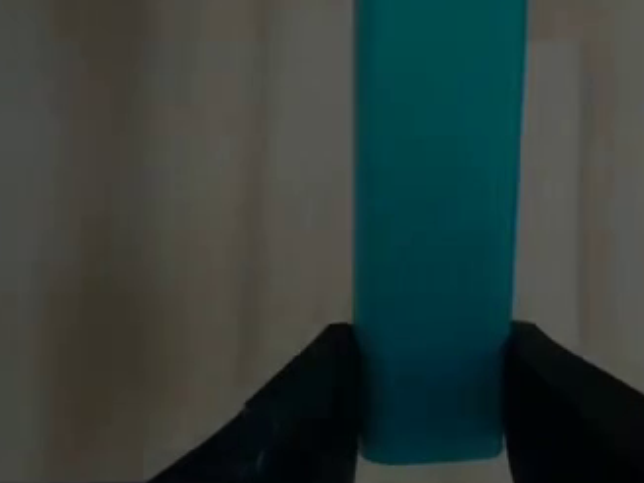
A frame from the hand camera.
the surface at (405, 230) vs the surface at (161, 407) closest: surface at (405, 230)
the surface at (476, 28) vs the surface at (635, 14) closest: surface at (476, 28)
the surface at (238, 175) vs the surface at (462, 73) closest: surface at (462, 73)
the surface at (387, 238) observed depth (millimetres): 89
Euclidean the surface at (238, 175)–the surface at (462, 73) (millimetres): 90
